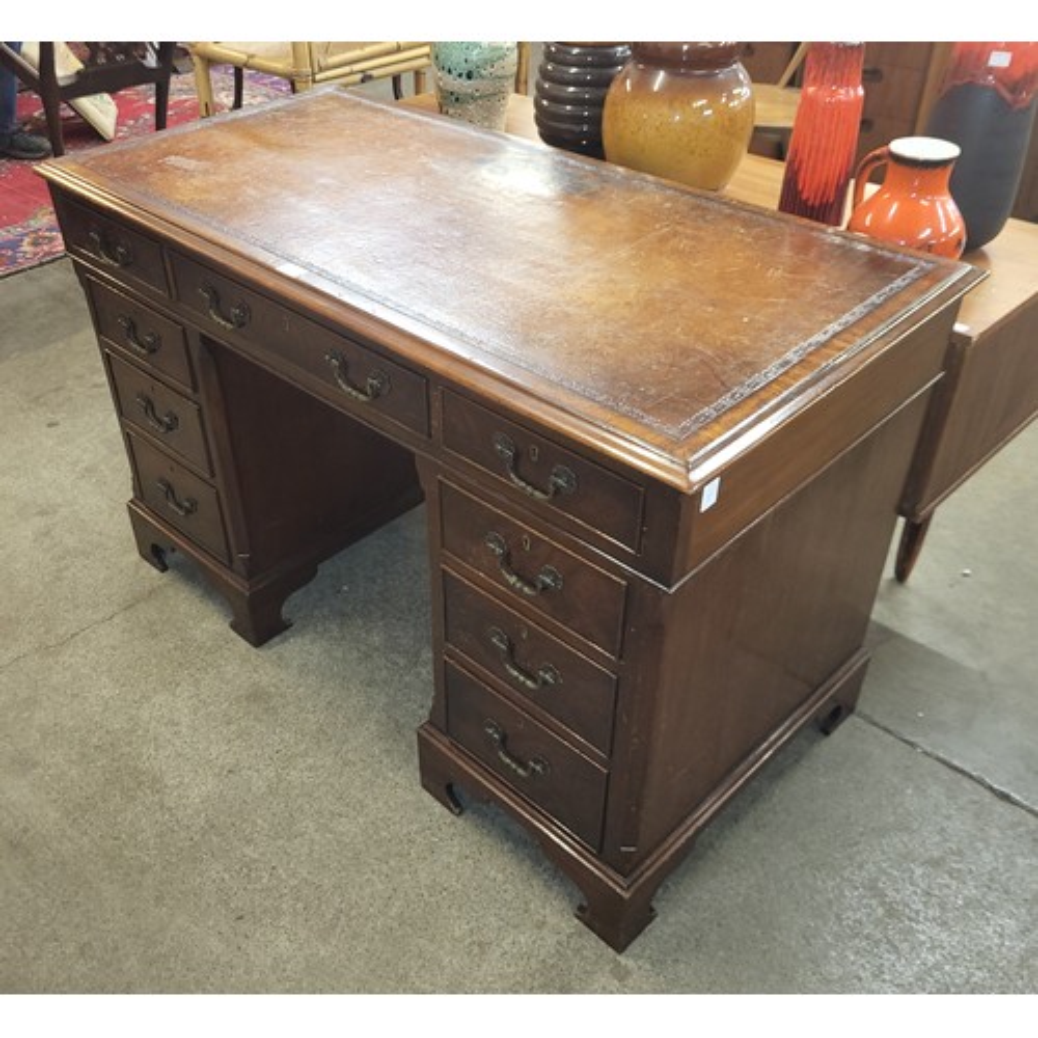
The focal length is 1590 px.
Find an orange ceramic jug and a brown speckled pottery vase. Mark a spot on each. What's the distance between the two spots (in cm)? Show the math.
Orange ceramic jug: at (910, 198), depth ≈ 238.7 cm
Brown speckled pottery vase: at (681, 113), depth ≈ 252.7 cm
Gap in the image plane ≈ 36.6 cm
Depth gap = 252.7 − 238.7 = 14.0 cm
Distance = √(gap in the image plane² + depth gap²) = √(36.6² + 14.0²) = 39.2 cm
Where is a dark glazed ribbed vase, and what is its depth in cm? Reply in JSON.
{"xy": [576, 94], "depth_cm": 272.2}
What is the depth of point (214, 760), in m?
2.766
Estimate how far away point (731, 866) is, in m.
2.580
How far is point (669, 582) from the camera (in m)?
2.024
